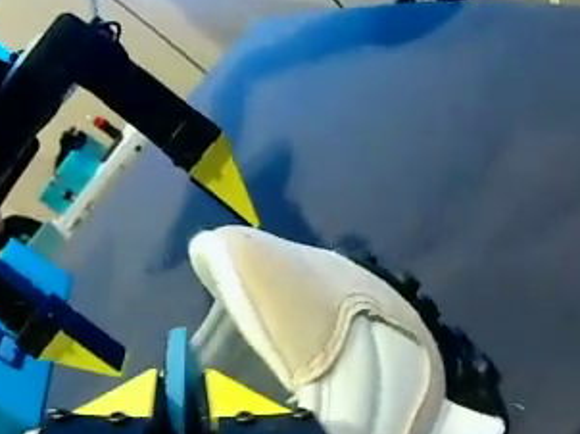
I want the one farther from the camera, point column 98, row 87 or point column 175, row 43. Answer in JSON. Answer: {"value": "point column 175, row 43"}
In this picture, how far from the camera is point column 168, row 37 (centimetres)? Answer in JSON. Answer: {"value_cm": 197.7}
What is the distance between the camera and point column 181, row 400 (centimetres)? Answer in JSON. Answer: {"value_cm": 9.1}
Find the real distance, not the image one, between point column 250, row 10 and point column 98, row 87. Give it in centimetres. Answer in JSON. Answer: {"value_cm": 212.3}
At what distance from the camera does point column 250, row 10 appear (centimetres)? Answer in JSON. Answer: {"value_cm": 197.6}
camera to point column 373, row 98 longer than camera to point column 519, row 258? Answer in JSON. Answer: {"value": true}
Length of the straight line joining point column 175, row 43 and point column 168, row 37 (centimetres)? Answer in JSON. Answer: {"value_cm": 5.3}
